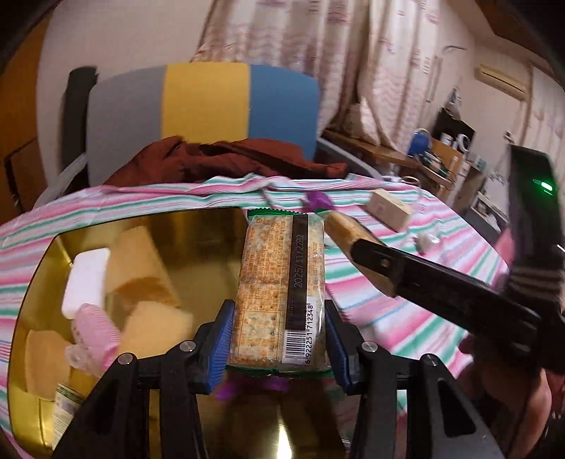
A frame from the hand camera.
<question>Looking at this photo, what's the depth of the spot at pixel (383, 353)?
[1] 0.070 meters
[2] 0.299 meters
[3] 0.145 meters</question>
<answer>1</answer>
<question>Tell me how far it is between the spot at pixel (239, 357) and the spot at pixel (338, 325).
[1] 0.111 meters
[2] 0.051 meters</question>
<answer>2</answer>
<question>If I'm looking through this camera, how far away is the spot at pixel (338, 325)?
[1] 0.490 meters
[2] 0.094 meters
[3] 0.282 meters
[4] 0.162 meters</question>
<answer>2</answer>
